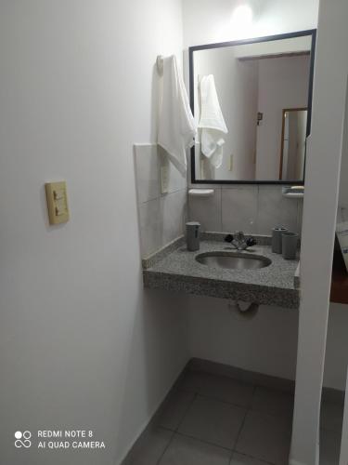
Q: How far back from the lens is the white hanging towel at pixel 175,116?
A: about 5.1 ft
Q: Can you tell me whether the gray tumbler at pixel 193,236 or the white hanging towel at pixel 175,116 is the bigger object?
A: the white hanging towel
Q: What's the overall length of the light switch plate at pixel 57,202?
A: about 0.4 ft
